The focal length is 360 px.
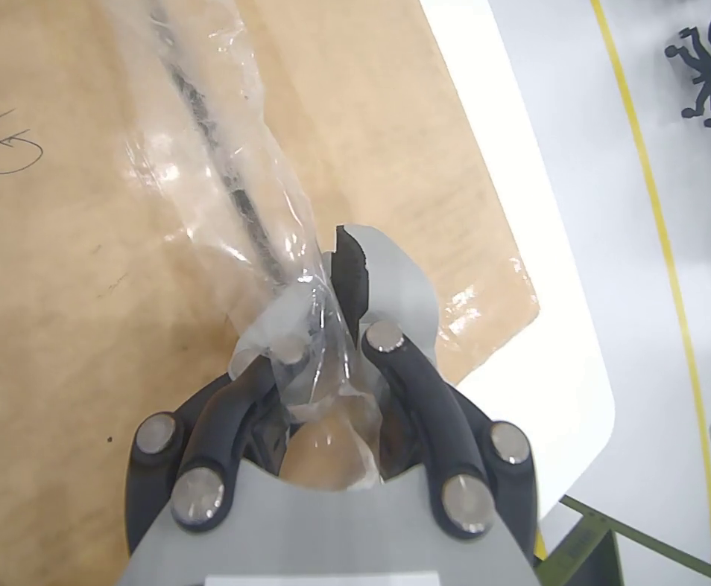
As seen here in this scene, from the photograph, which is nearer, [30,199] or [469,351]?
[30,199]

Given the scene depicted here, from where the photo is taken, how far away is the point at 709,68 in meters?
1.94

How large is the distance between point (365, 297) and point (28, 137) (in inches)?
4.31

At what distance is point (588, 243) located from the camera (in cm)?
153.3

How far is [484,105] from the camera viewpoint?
39.6 cm

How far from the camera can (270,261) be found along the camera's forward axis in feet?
0.39

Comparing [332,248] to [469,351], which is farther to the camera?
[469,351]

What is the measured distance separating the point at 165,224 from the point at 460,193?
0.415 feet

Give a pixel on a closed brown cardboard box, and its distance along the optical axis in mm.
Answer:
(24,97), 92 mm

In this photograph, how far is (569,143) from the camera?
146.8 cm

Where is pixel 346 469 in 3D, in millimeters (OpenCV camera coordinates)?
(-4, 64, 136)

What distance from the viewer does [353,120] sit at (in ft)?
0.46

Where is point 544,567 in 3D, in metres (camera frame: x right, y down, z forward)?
(0.389, 0.569, 0.767)

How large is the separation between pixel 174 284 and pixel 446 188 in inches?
4.73

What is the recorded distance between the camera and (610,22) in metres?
1.64

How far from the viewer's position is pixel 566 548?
0.79 metres

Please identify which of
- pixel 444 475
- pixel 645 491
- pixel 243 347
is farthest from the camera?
pixel 645 491

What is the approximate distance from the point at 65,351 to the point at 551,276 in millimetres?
486
